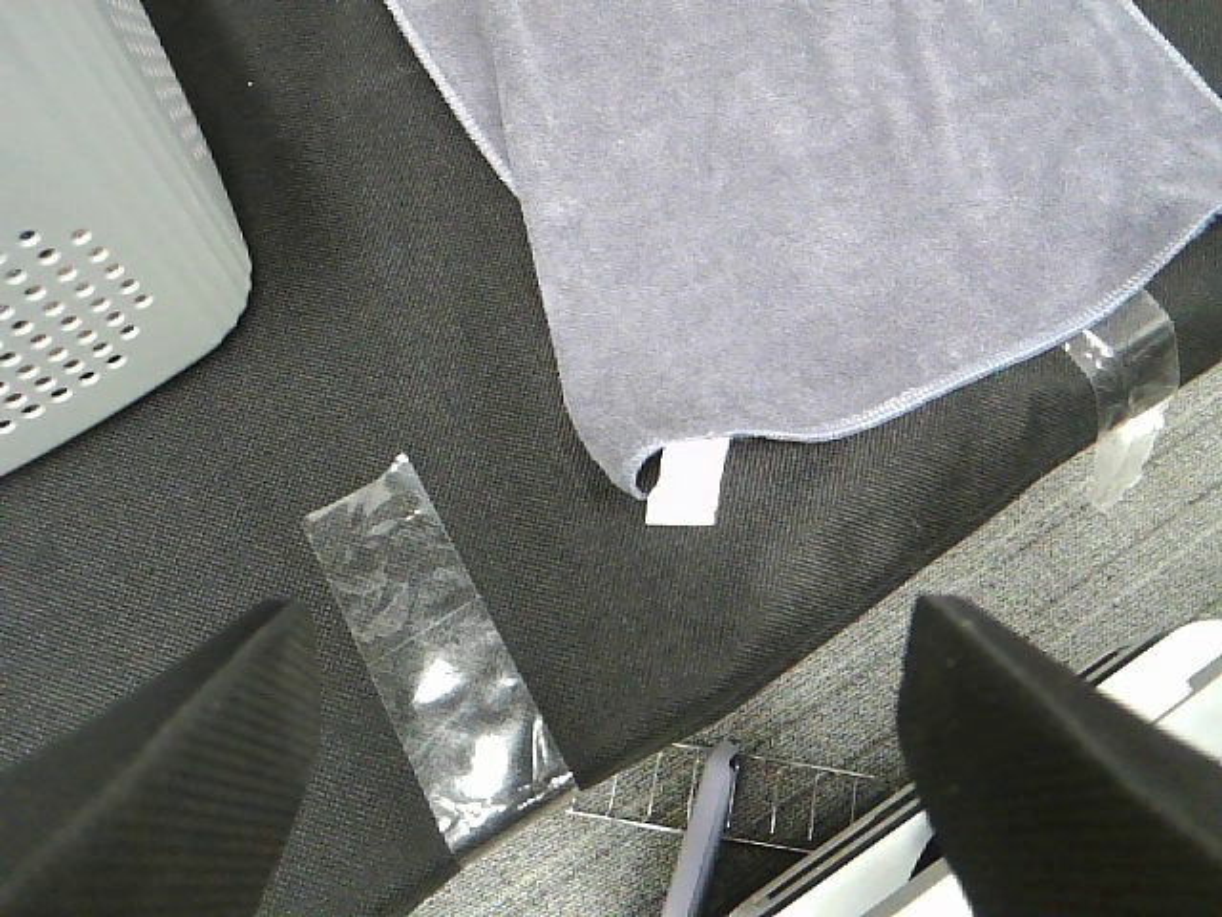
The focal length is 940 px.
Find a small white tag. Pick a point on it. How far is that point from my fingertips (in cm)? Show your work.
Where the fingertips would meet: pixel (606, 664), depth ≈ 12.1 cm
Small white tag: pixel (684, 495), depth ≈ 34.9 cm
Ahead = object depth − fingertip depth = 34.9 − 12.1 = 22.8 cm
Right of the fingertips ≈ 2.9 cm
Down from the fingertips ≈ -0.2 cm
Straight-line distance = √(ahead² + right² + down²) = √(22.8² + 2.9² + (-0.2)²) = 23.0 cm
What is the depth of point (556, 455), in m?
0.36
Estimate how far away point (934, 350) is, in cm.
37.4
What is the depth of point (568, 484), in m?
0.35
